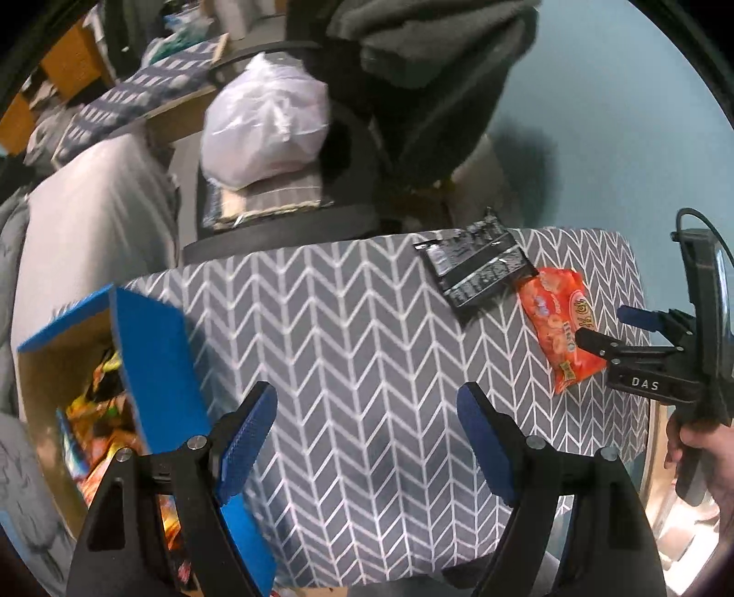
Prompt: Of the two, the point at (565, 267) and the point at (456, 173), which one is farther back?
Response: point at (456, 173)

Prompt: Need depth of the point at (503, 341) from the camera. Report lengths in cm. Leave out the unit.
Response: 27.2

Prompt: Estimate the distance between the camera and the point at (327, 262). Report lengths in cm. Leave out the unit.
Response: 27.1

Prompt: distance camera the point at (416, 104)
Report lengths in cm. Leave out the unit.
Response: 30.3

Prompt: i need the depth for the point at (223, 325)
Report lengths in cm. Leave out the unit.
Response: 25.2

